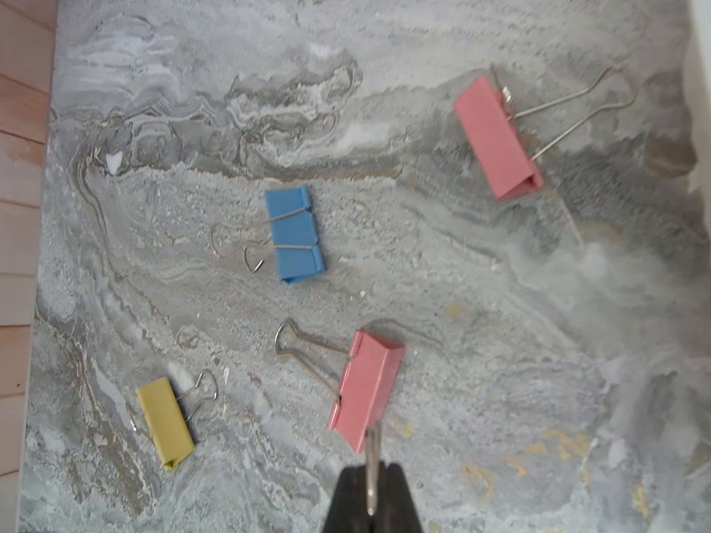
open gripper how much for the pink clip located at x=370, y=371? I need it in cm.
Just about 2.6 cm.
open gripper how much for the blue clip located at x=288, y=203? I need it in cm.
Just about 2.5 cm.
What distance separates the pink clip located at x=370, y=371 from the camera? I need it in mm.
I'd say 204 mm.
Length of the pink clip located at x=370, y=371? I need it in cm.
5.1 cm.
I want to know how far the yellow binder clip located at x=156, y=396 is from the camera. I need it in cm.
I'd estimate 26.9 cm.
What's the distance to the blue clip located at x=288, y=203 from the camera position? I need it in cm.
It's 23.9 cm away.
